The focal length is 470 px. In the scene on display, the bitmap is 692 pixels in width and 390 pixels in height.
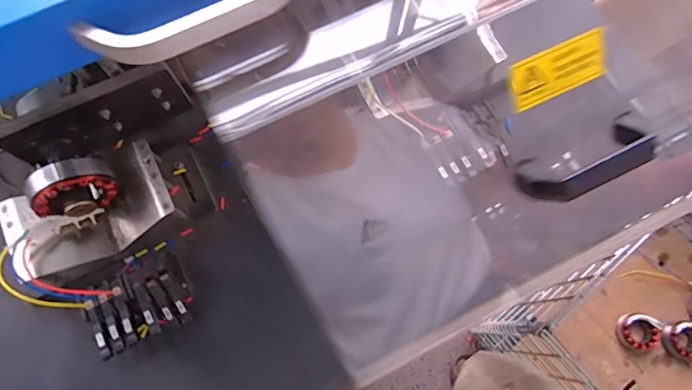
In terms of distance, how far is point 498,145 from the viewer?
22.43 inches

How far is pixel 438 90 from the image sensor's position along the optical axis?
1.925 ft

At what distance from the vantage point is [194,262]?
0.561m

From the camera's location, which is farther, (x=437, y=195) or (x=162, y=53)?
(x=437, y=195)

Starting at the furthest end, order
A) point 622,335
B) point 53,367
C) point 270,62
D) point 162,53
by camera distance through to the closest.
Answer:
point 622,335 > point 270,62 > point 53,367 > point 162,53

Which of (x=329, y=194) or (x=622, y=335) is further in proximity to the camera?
(x=622, y=335)

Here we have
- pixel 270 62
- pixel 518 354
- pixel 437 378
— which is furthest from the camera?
pixel 437 378

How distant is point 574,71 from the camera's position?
32.9cm

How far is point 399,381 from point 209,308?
82.8 centimetres

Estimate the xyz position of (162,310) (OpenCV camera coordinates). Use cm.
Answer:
(-20.9, 13.1, 52.8)

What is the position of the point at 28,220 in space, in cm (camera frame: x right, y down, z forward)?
(-35.6, 2.9, 52.1)

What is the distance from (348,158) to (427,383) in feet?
2.747

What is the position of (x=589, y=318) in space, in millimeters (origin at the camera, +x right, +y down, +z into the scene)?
(592, 299, 1130)

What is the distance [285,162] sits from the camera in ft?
1.970

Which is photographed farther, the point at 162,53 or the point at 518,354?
the point at 518,354

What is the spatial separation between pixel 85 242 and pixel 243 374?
0.238 meters

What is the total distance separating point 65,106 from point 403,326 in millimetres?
448

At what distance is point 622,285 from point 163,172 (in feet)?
3.648

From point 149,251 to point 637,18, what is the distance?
4.794ft

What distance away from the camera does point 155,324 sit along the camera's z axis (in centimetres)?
51.8

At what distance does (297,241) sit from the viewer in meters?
0.578

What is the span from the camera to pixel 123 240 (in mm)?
541

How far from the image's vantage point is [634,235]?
53.0cm
